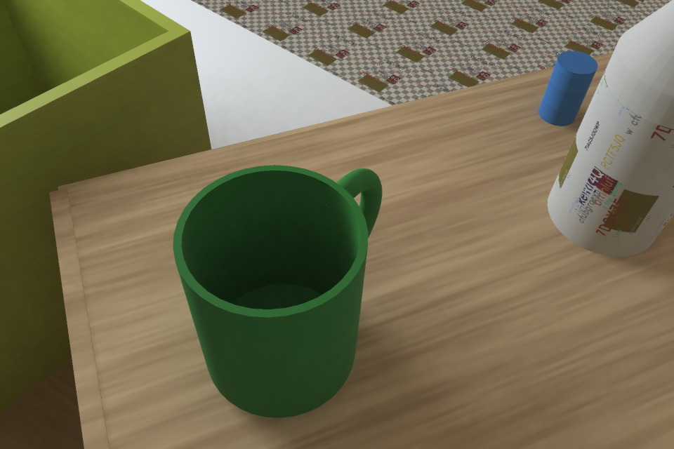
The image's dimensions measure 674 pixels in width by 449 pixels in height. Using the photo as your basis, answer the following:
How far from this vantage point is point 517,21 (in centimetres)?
239.9

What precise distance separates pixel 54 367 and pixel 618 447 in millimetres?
399

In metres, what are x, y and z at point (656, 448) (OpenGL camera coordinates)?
(0.137, -0.096, -0.256)

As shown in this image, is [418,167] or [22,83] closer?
[418,167]

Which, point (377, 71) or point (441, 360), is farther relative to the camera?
point (377, 71)

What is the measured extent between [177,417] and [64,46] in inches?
15.69

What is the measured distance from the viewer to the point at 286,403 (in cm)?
24.9

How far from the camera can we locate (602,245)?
317 millimetres

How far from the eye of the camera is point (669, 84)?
0.245 m

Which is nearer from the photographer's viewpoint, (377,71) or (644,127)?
(644,127)

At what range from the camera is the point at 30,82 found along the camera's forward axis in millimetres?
637

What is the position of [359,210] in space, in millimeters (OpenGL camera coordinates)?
(8, 5, -225)

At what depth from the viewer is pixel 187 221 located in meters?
0.220

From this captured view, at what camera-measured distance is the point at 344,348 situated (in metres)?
0.240

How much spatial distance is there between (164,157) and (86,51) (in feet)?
0.477

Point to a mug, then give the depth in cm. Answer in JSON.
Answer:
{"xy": [277, 264], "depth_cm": 28.6}

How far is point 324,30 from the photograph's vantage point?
2.314 metres

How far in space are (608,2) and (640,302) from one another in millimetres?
2612
